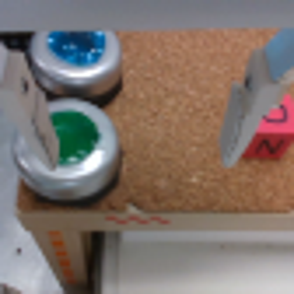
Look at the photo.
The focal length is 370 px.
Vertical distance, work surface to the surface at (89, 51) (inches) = 2
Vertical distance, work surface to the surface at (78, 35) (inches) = 2
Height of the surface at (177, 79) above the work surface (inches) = 0
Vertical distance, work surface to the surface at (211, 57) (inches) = 0
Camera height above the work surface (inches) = 10
